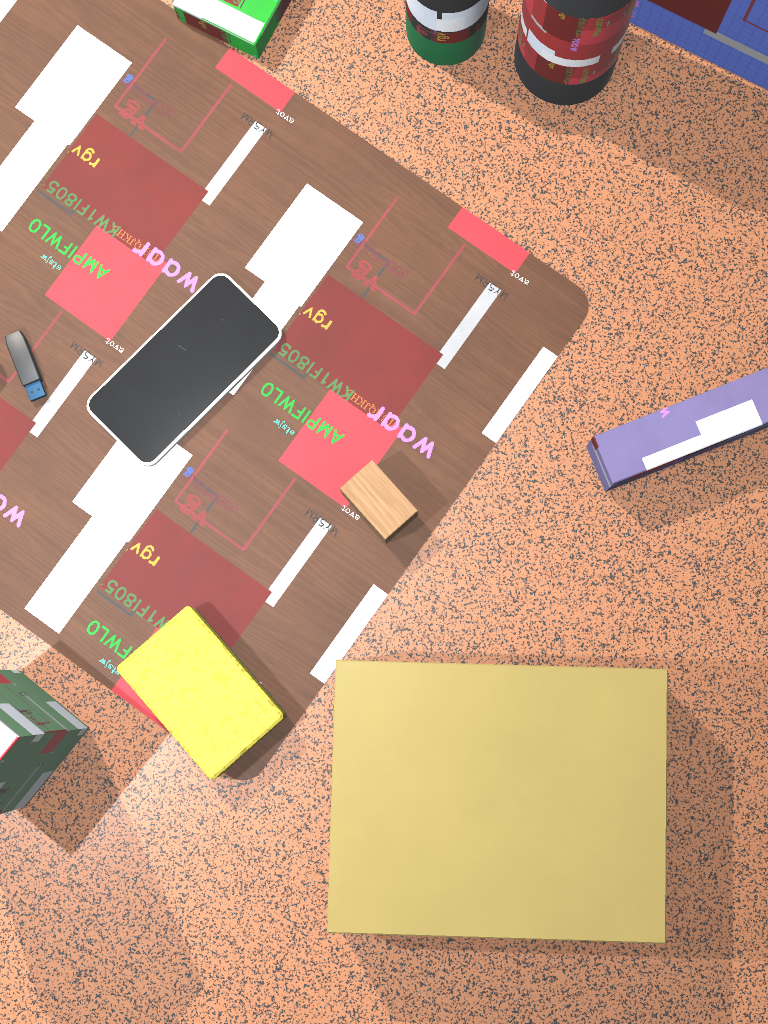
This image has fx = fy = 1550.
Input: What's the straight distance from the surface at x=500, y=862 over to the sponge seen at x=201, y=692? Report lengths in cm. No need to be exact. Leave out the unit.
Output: 24
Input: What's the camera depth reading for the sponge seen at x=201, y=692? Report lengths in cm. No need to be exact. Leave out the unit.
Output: 108
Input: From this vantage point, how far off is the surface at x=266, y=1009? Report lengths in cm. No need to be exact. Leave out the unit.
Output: 108
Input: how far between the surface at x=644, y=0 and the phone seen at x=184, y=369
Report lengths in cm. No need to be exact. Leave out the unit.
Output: 57
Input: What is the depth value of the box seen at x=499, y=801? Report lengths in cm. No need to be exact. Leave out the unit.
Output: 102
